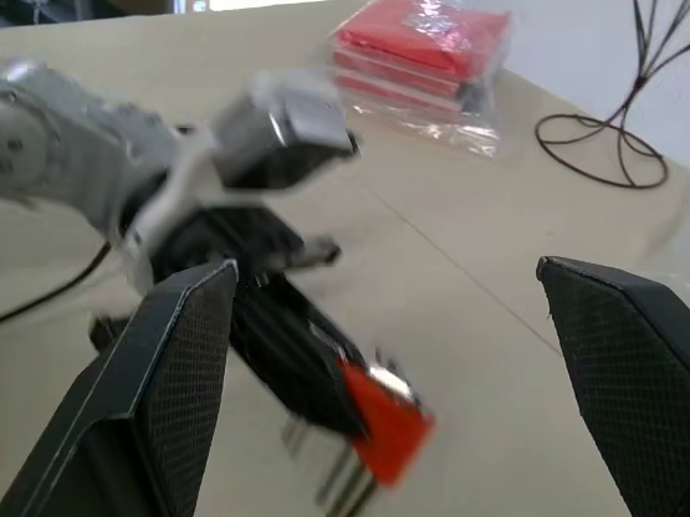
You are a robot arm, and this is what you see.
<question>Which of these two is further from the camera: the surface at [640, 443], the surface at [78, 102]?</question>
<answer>surface at [78, 102]</answer>
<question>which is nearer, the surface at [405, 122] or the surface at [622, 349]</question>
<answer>surface at [622, 349]</answer>
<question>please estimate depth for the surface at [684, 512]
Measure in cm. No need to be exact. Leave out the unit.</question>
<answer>7</answer>
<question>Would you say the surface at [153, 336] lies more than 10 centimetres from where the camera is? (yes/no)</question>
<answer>No</answer>
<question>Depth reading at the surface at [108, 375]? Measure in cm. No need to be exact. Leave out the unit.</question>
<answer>6</answer>
